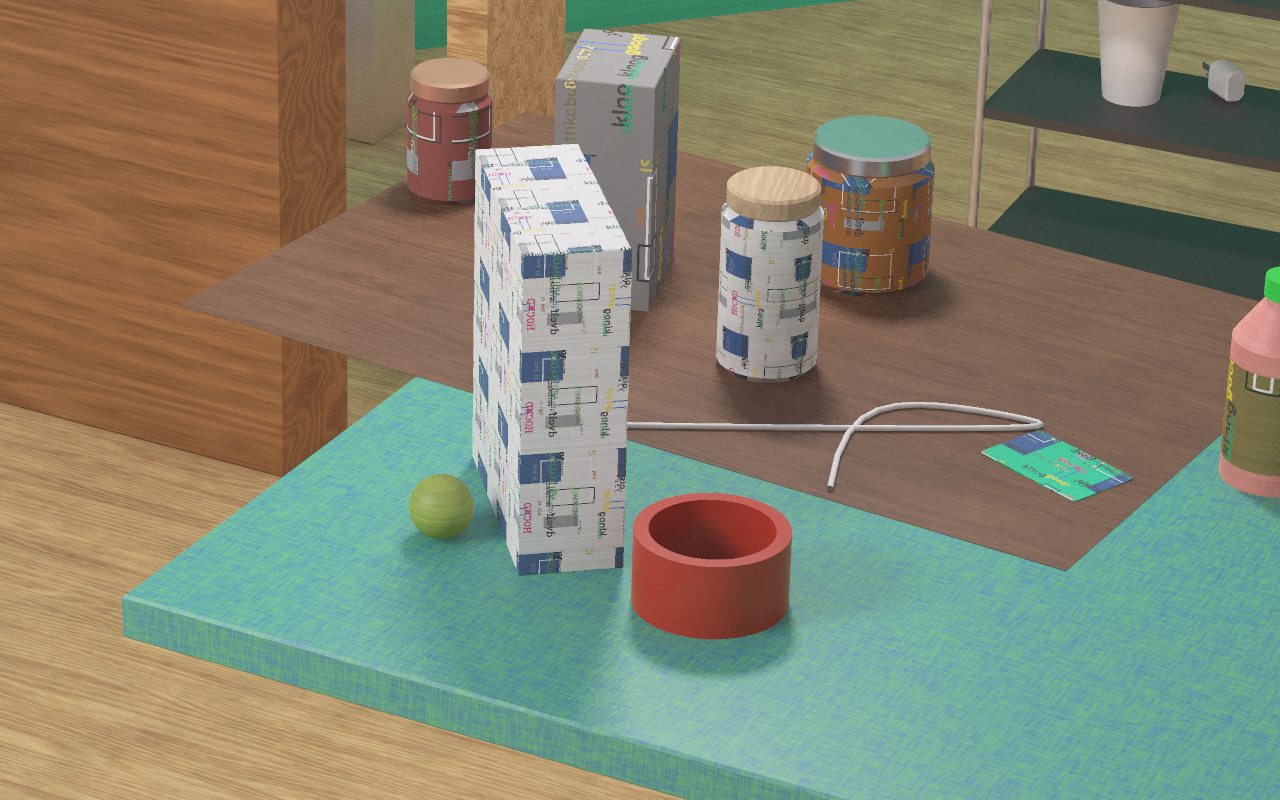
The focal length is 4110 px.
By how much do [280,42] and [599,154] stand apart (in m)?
1.473

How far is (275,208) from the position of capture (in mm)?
4263

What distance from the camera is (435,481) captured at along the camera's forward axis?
98.01 inches

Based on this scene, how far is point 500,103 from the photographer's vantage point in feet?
13.333

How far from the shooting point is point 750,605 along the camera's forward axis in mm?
2399

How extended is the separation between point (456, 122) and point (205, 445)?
1554 mm

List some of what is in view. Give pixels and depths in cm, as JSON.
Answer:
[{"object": "jar", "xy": [873, 203], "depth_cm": 280.6}]

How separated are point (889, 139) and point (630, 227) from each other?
0.636 feet

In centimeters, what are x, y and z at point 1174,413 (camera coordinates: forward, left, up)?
(269.0, -35.0, -0.9)

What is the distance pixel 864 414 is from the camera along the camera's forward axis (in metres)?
2.668

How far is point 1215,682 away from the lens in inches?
93.42

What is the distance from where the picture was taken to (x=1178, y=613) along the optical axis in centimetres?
244.6

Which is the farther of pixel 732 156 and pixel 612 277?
pixel 732 156

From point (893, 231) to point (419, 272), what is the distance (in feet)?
1.087

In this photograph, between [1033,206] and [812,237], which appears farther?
[1033,206]

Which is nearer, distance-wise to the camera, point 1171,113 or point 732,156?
point 1171,113

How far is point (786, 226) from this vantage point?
266.4 cm

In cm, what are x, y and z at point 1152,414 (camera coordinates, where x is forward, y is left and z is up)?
(268.8, -33.5, -0.9)
